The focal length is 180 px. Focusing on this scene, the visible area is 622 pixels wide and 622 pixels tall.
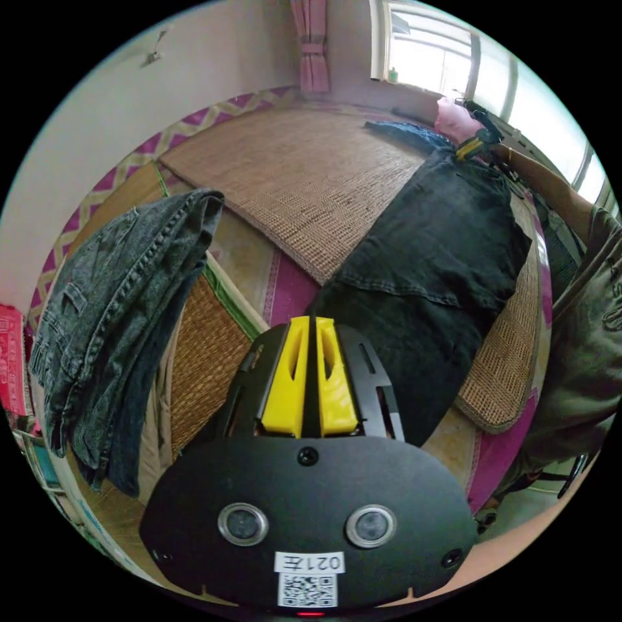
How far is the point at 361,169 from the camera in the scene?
0.330m

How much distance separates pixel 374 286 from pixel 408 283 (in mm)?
50

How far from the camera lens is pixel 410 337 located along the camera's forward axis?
0.618ft

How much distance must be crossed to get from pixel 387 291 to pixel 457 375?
0.439 ft

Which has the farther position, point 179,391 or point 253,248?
point 253,248

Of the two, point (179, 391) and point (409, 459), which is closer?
point (409, 459)

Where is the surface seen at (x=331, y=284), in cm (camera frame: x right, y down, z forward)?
(1.9, -3.7, 21.4)

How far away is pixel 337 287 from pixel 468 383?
0.206 metres

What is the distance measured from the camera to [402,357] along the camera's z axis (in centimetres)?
18.0

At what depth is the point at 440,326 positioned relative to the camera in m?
0.192

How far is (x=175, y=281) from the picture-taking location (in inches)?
6.69

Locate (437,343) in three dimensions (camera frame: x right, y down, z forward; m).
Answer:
(0.144, 0.033, 0.185)

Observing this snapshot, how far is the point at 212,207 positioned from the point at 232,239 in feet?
0.286

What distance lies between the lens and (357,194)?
290 mm

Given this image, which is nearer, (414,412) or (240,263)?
(414,412)

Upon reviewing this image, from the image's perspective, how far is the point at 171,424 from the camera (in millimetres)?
155

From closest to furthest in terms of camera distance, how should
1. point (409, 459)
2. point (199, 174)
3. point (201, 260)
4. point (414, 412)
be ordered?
1. point (409, 459)
2. point (414, 412)
3. point (201, 260)
4. point (199, 174)

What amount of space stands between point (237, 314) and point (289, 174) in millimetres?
333

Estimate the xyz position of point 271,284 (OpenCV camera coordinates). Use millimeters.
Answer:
(-58, -40, 235)

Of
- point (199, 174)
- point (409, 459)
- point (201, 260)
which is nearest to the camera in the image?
point (409, 459)

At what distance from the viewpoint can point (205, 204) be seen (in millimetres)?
169

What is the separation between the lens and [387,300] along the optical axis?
20.6 cm

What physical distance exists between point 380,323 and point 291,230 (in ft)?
0.595
